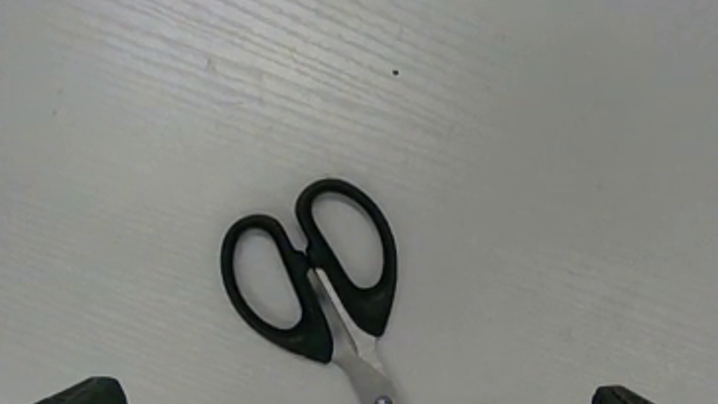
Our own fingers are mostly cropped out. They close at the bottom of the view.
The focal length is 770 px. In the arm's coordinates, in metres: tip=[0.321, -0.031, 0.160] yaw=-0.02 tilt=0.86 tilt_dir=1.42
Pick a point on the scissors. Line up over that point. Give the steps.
Scissors: pixel (338, 328)
Where the gripper would land: (312, 344)
Error right in the picture: about 0.009 m
Error up in the picture: about 0.006 m
Picture right, in the arm's axes = (cos(yaw), sin(yaw)) = (cos(-0.02), sin(-0.02)) = (1.000, -0.020)
Picture up, in the arm's axes = (-sin(yaw), cos(yaw)) = (0.020, 1.000)
Move = error right * picture right + error up * picture up = 0.009 * (1.000, -0.020) + 0.006 * (0.020, 1.000) = (0.009, 0.006) m
New position = tip + move = (0.321, -0.031) + (0.009, 0.006) = (0.330, -0.025) m
Distance to move = sqrt(0.009^2 + 0.006^2) = 0.011 m
Lined up to begin with (within 0.02 m)? 0.011 < 0.02, so yes
